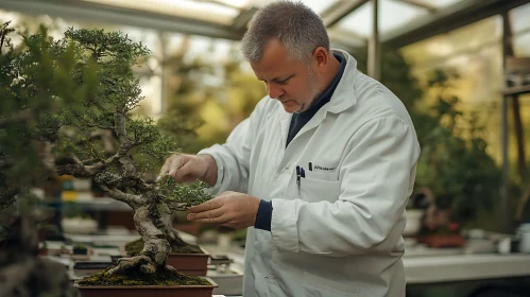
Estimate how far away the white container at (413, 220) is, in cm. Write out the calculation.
Opposite edges: (415, 209), (411, 235)
Physical size ≈ 16.0 cm
Size in pixels = √((415 − 411)² + (235 − 209)²) = 26 px
Focal length ≈ 550 px
Depth = focal length × physical size / size in pixels = 550 × 16.0 / 26 = 338.5 cm
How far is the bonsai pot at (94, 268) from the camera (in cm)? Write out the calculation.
Opposite edges: (73, 266), (112, 265)
Physical size ≈ 12.8 cm
Size in pixels = √((112 − 73)² + (266 − 265)²) = 39 px
Depth = focal length × physical size / size in pixels = 550 × 12.8 / 39 = 180.5 cm
